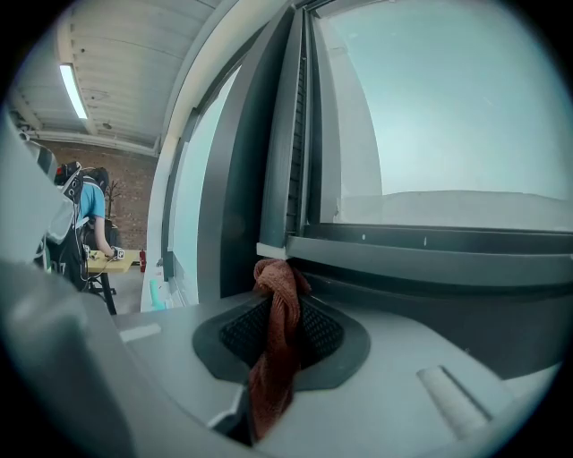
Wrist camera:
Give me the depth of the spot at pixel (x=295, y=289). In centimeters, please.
about 9.3 centimeters
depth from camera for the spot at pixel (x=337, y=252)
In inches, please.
about 2.9 inches
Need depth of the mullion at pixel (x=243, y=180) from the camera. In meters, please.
about 0.109 meters
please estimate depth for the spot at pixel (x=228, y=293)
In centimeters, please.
about 10.3 centimeters
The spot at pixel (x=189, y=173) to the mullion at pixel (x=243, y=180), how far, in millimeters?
about 1109 millimeters
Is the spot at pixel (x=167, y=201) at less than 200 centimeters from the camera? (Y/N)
Y
